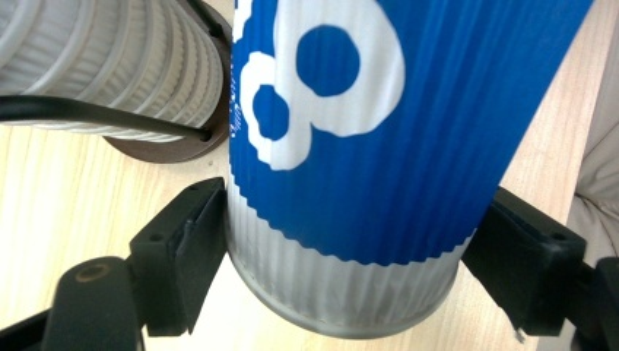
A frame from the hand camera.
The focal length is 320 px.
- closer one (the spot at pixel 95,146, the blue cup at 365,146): The blue cup at 365,146.
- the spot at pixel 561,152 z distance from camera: 19.8 centimetres.
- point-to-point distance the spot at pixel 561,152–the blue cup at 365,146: 21.4 centimetres.
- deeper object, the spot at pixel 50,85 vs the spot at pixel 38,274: The spot at pixel 38,274.
